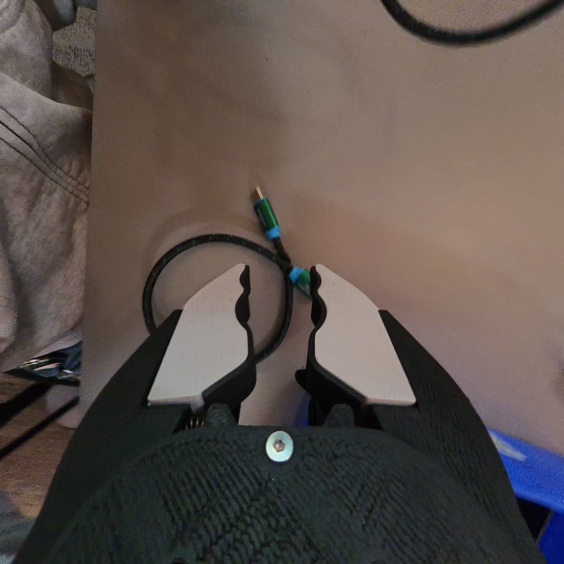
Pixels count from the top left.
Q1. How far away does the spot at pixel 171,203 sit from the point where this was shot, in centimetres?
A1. 20.6

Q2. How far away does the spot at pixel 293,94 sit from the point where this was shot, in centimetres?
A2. 19.8

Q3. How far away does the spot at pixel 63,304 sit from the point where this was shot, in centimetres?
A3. 21.4

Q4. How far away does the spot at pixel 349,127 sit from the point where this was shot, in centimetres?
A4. 20.1

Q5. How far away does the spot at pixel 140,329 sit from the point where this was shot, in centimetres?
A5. 21.8

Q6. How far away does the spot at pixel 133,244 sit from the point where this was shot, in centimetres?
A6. 21.0

